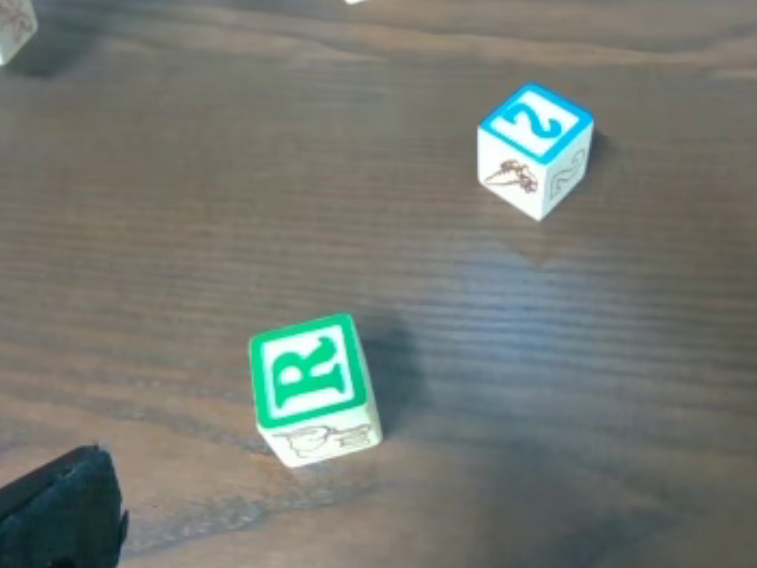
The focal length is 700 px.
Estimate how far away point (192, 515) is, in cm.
19.9
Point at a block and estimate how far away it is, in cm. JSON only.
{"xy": [312, 388], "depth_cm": 18.7}
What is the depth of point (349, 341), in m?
0.195
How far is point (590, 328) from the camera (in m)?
0.228
